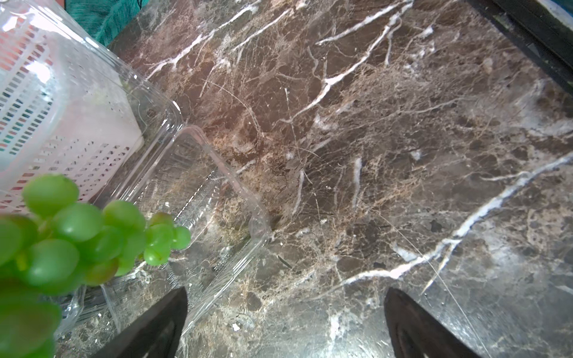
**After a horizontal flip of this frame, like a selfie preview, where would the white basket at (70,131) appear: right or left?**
right

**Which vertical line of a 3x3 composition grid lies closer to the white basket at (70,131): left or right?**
left

